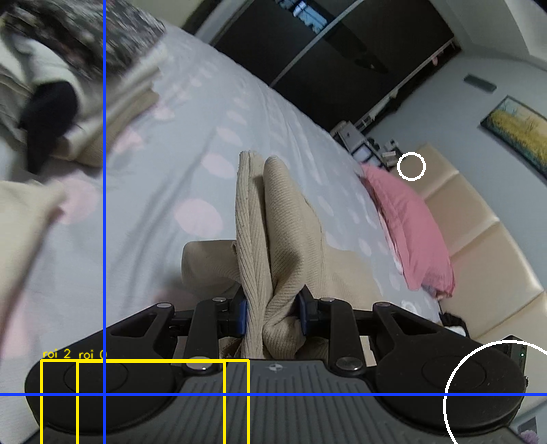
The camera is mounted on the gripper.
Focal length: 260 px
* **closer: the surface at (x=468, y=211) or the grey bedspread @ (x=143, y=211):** the grey bedspread @ (x=143, y=211)
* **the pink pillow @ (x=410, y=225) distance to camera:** 104.5 centimetres
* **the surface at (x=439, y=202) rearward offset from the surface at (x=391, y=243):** 34.3 centimetres
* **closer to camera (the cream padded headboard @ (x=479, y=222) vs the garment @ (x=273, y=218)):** the garment
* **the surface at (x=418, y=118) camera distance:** 200.8 centimetres
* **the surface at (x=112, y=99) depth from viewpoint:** 23.2 centimetres
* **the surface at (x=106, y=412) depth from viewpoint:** 3.6 centimetres
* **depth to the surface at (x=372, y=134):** 251.8 centimetres
